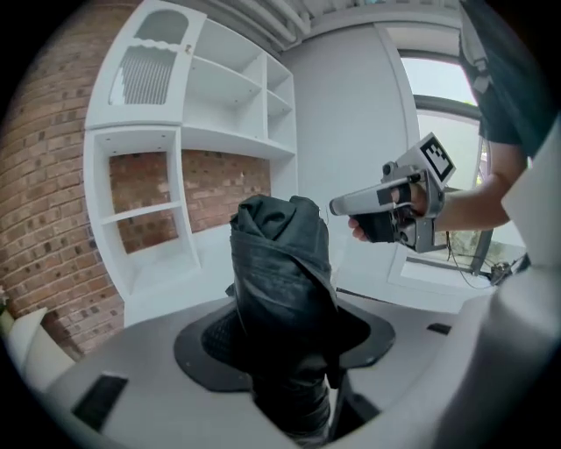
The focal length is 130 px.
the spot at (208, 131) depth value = 38 cm
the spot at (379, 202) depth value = 14 cm
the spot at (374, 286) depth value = 99 cm
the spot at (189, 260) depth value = 49 cm
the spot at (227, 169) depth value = 77 cm
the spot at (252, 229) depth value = 9 cm
